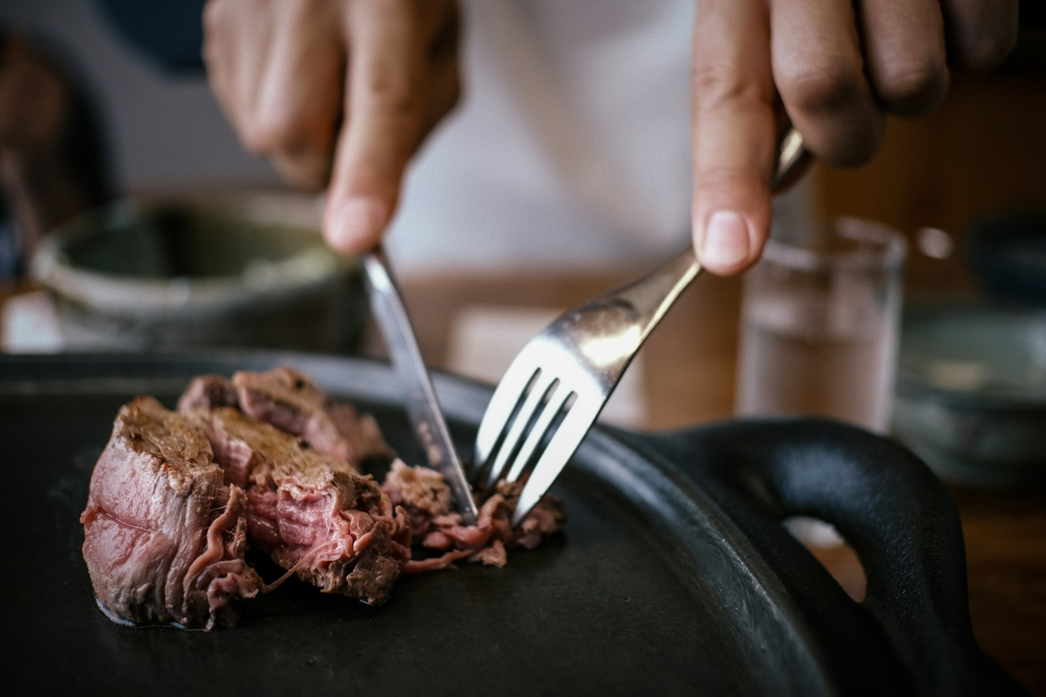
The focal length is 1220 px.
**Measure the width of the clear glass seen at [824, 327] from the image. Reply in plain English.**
64 mm

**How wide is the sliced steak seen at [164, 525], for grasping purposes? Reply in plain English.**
44 mm

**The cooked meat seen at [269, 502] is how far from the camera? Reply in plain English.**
340 mm from the camera.

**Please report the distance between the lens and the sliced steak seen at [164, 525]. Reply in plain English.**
326 mm from the camera.

